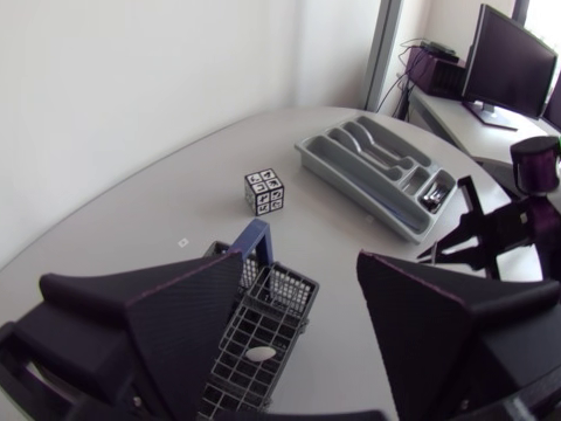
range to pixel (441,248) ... 27.7 centimeters.
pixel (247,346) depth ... 25.4 centimeters.
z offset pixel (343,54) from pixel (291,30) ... 26.1 centimeters.
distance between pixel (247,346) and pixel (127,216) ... 41.4 centimeters.
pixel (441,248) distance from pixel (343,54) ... 100.0 centimeters.
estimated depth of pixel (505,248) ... 21.8 centimeters.
